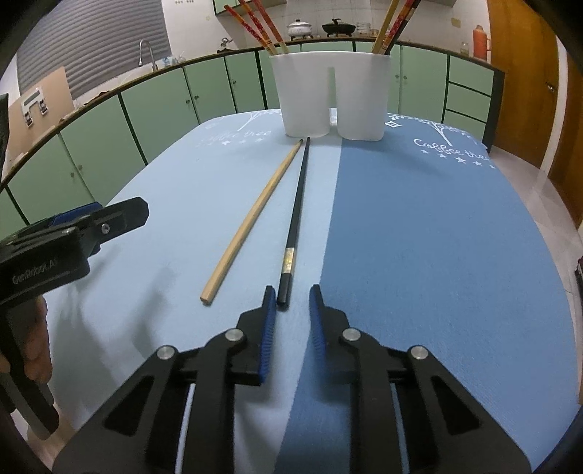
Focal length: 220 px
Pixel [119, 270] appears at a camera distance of 16 cm.
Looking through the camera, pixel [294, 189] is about 20 cm away.
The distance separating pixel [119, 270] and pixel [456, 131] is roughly 53 cm.
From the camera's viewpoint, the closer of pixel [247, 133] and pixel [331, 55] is pixel [331, 55].
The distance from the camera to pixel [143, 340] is 11 cm.
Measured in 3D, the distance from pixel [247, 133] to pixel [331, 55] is 18 cm.
